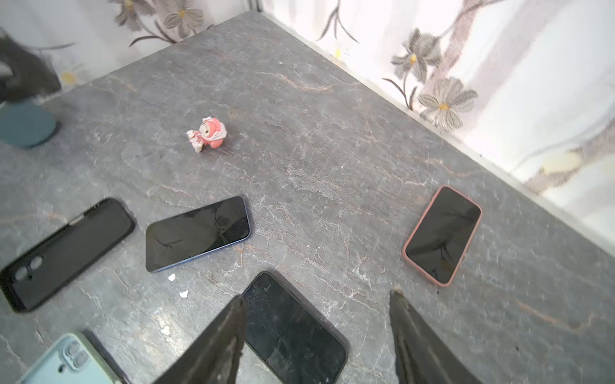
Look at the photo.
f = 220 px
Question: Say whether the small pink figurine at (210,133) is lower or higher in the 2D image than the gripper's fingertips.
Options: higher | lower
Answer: higher

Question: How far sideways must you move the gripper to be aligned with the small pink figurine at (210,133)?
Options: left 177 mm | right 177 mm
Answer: left 177 mm

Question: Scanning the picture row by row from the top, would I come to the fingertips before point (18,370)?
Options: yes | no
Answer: yes

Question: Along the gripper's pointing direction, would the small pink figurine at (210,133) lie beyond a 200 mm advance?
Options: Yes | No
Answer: Yes

